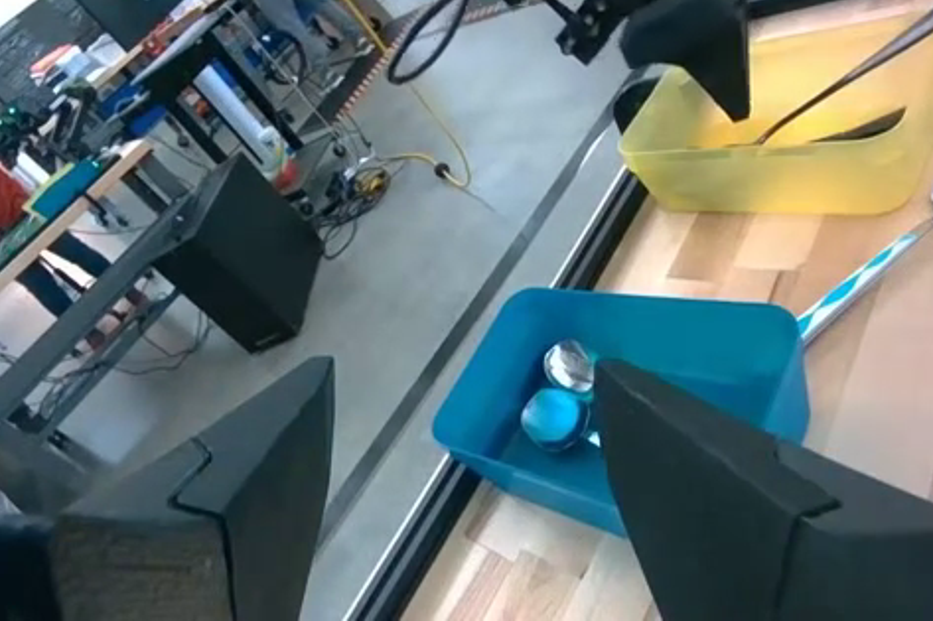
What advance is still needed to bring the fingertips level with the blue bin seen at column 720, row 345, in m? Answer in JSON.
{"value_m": 0.222}
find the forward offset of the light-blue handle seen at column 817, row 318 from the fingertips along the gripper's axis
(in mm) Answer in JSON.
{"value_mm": 231}
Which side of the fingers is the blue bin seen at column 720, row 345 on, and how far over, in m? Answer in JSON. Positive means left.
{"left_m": -0.163}
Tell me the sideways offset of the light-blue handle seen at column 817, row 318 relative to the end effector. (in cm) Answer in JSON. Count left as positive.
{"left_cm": -22.0}
